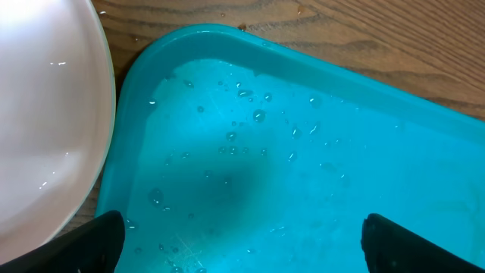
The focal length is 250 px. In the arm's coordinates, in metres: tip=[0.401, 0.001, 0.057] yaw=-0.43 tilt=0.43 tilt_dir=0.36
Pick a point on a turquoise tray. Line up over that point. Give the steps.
Turquoise tray: at (270, 146)
Where the gripper would land: (210, 174)
Gap right in the picture ≈ 0.041 m
Gap up in the picture ≈ 0.016 m
Picture right, in the arm's axes = (cos(yaw), sin(yaw)) = (cos(-0.43), sin(-0.43)) = (0.909, -0.417)
Picture up, in the arm's axes = (-sin(yaw), cos(yaw)) = (0.417, 0.909)
Move = gap right · picture right + gap up · picture up = 0.041 · (0.909, -0.417) + 0.016 · (0.417, 0.909) = (0.044, -0.003) m
New position = tip + move = (0.401, 0.001) + (0.044, -0.003) = (0.445, -0.002) m
Length of the move = √(0.044² + (-0.003)²) = 0.044 m
Already lined up (within 0.02 m)? 0.044 ≥ 0.02, so no
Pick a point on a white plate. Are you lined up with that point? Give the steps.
White plate: at (56, 67)
Where the gripper would land: (210, 174)
Gap right in the picture ≈ -0.076 m
Gap up in the picture ≈ 0.062 m
Picture right, in the arm's axes = (cos(yaw), sin(yaw)) = (cos(-0.43), sin(-0.43)) = (0.909, -0.417)
Picture up, in the arm's axes = (-sin(yaw), cos(yaw)) = (0.417, 0.909)
Move = gap right · picture right + gap up · picture up = -0.076 · (0.909, -0.417) + 0.062 · (0.417, 0.909) = (-0.043, 0.088) m
New position = tip + move = (0.401, 0.001) + (-0.043, 0.088) = (0.358, 0.089) m
Length of the move = √((-0.043)² + 0.088²) = 0.098 m
Lined up (within 0.02 m)? 0.098 ≥ 0.02, so no
